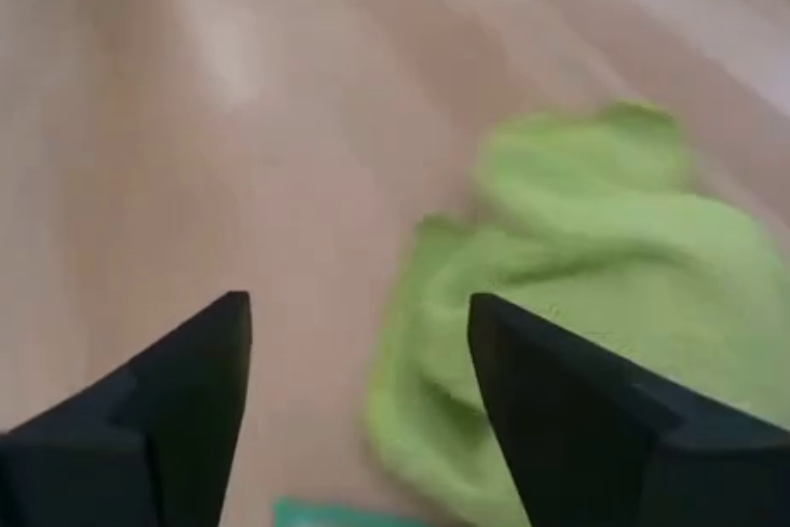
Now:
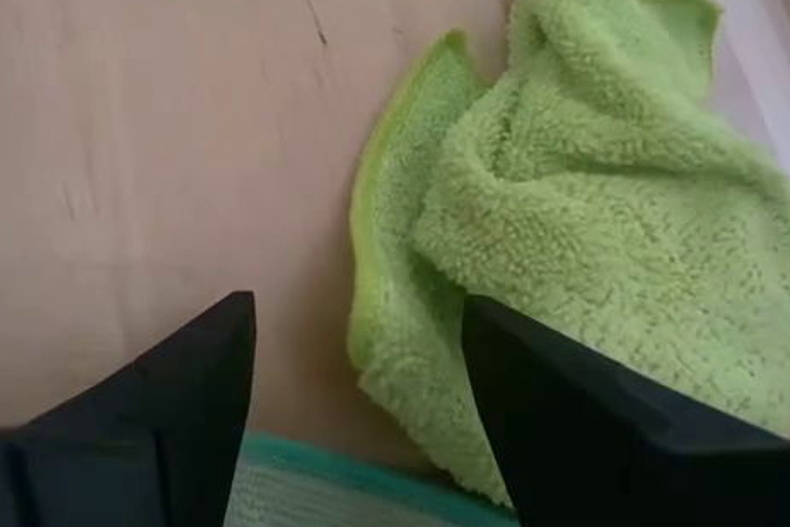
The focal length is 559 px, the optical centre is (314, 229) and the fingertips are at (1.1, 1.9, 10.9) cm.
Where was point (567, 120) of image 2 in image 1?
[508, 254]
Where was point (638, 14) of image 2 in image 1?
[581, 144]
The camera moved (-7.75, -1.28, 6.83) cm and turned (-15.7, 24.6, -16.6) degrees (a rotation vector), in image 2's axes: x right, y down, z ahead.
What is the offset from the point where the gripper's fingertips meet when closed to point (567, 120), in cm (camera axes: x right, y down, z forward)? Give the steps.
Same point in image 1: (508, 254)
Lens distortion: small
Without the rotation = (508, 254) rotated by (15.7, -24.6, 16.6) degrees = (271, 120)
Parallax in x = 271 − 567 = -296 px
Pixels from centre = 271 − 314 = -43 px
Depth = (focal length × move right − pixels from centre × move ahead) ÷ parallax = (559 × (-7.75) − (-43) × 6.83) ÷ (-296) = (-4332.25 − (-293.69)) ÷ (-296) = -4038.56 ÷ (-296) = 13.6 cm
Right of the camera = (x − centre x) × depth ÷ focal length = (567 − 314) × 13.6 ÷ 559 = 6.2 cm
Down from the camera = (y − centre y) × depth ÷ focal length = (120 − 229) × 13.6 ÷ 559 = -2.7 cm
Offset = (right, down, depth) − fingertips = (6.2, -2.7, 13.6) − (1.1, 1.9, 10.9) = (5.1, -4.6, 2.7) cm
If I closed now, would that point be between the fingertips? no
